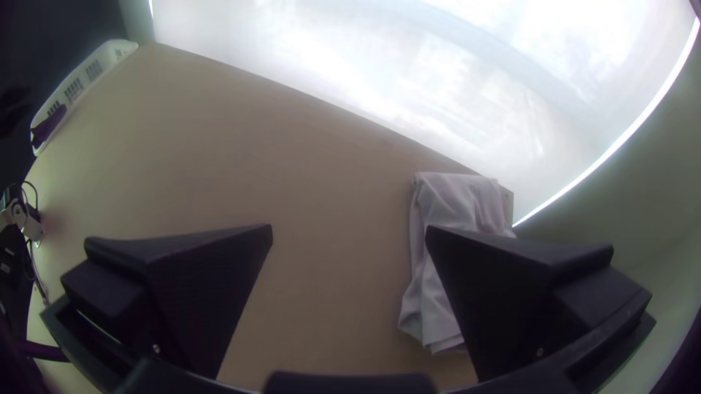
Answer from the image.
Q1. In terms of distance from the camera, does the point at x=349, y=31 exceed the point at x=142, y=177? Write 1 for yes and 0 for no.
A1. 1

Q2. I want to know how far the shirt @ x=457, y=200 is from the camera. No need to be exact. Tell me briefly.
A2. Maybe 44 centimeters.

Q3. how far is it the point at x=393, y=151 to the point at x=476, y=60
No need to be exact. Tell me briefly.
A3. Roughly 30 centimeters.

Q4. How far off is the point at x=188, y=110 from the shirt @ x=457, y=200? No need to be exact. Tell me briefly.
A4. That's roughly 58 centimeters.

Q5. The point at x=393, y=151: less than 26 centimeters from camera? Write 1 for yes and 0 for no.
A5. 0

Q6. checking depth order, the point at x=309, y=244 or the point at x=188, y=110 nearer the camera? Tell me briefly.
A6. The point at x=309, y=244 is nearer.

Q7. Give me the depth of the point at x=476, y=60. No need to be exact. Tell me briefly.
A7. Somewhere near 50 centimeters.

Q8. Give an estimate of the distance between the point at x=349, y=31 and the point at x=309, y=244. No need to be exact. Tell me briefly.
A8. Roughly 52 centimeters.

